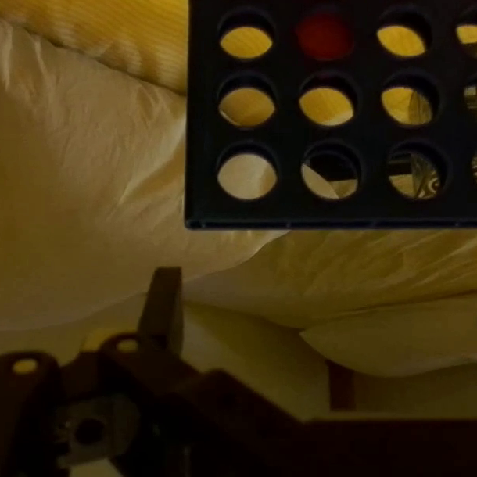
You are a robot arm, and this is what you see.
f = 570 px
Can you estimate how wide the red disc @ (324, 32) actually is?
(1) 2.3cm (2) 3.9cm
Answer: (1)
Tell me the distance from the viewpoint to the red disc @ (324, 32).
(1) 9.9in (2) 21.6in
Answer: (1)
